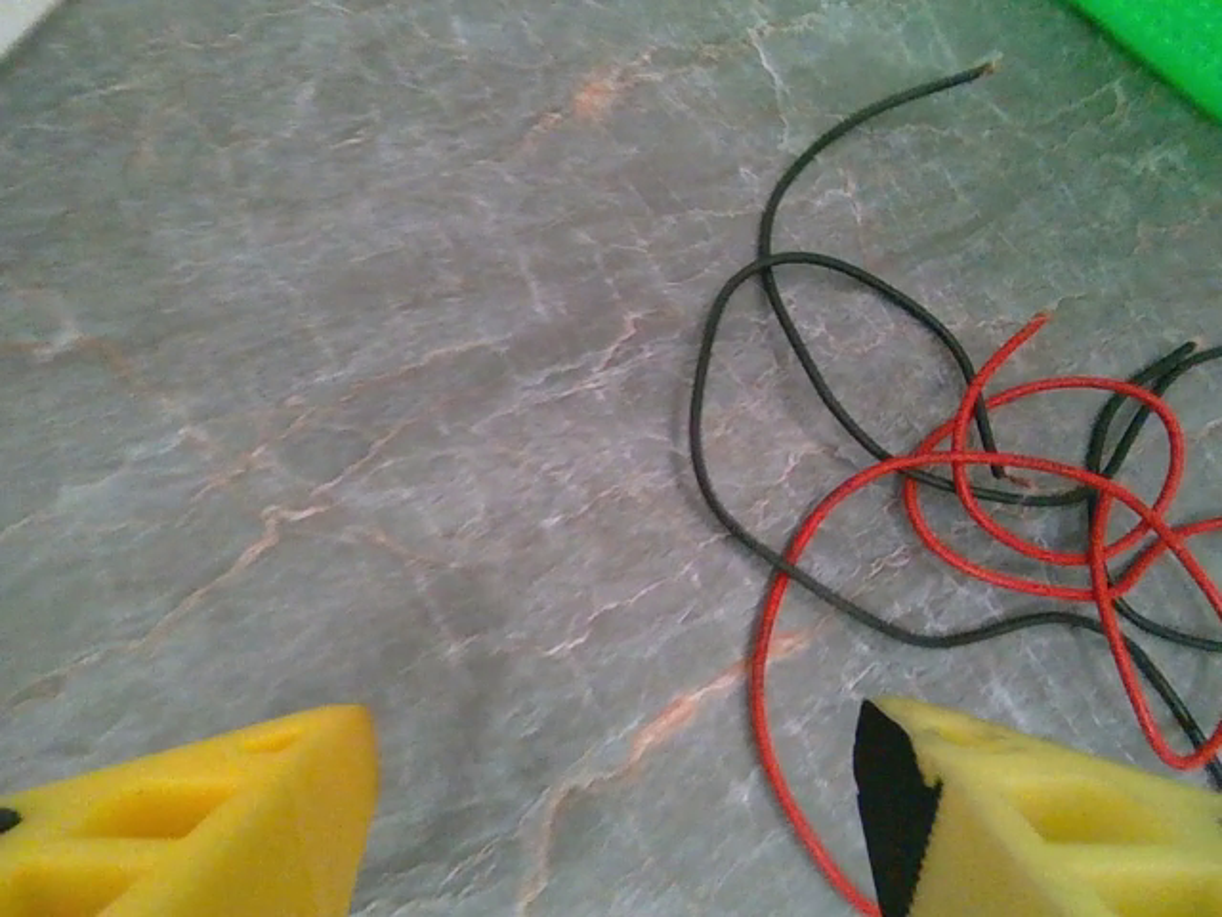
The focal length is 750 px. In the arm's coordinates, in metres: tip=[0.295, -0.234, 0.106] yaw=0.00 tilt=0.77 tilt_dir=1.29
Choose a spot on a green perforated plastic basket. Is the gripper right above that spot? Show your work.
Green perforated plastic basket: at (1173, 37)
Where the gripper would land: (518, 711)
Offset right in the picture ≈ 0.216 m
Offset up in the picture ≈ 0.216 m
Picture right, in the arm's axes = (cos(yaw), sin(yaw)) = (cos(0.00), sin(0.00)) = (1.000, 0.000)
Picture up, in the arm's axes = (-sin(yaw), cos(yaw)) = (0.000, 1.000)
Move = offset right × picture right + offset up × picture up = 0.216 × (1.000, 0.000) + 0.216 × (0.000, 1.000) = (0.216, 0.216) m
Goal = tip + move = (0.295, -0.234) + (0.216, 0.216) = (0.511, -0.018) m
Length of the move = √(0.216² + 0.216²) = 0.305 m
Lined up (within 0.02 m)? 0.305 ≥ 0.02, so no
